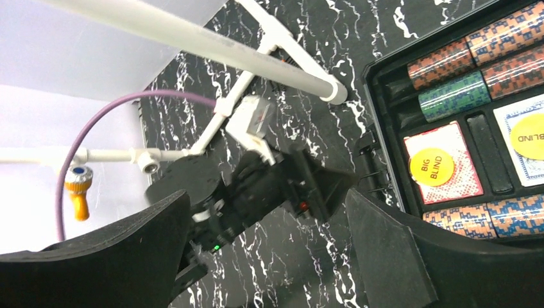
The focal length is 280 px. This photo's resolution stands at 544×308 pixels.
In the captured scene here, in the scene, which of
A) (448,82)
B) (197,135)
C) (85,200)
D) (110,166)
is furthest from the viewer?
(110,166)

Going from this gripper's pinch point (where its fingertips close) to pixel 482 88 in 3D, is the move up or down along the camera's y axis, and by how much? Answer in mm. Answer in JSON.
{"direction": "up", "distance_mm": 95}

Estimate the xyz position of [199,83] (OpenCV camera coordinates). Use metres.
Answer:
(-0.193, -0.194, 0.737)

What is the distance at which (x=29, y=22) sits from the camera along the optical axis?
612 millimetres

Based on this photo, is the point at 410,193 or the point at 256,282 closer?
the point at 410,193

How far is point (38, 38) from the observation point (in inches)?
25.81

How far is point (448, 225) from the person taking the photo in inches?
12.80

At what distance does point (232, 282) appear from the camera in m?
0.637

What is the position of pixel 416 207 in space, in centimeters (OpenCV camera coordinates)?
(18.4, 6.5, 35.3)

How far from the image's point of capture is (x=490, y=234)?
302 mm

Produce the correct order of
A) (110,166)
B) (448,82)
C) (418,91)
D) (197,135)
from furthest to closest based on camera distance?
(110,166) → (197,135) → (418,91) → (448,82)

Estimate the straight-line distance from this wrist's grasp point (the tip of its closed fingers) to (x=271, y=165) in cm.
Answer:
15.9

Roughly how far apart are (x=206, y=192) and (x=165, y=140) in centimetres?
66.4

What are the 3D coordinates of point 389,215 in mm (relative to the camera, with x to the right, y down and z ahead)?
(42, 21, 99)

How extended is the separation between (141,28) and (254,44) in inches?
16.70

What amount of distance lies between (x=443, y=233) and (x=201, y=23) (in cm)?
78.2

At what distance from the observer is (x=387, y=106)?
1.268 ft

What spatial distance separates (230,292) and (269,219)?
8.68 inches

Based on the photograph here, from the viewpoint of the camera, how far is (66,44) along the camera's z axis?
0.691 m

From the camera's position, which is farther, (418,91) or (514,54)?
(418,91)

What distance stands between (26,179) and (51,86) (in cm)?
28.6

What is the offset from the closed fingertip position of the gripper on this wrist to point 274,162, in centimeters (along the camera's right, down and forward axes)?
(0.4, -1.3, 15.6)

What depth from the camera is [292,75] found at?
346 millimetres

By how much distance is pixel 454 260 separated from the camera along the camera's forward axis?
0.197 feet

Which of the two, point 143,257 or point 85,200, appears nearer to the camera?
point 143,257

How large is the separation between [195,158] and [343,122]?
286mm

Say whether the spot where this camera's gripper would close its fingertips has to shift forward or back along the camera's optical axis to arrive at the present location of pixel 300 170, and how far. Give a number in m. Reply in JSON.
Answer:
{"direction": "forward", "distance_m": 0.152}
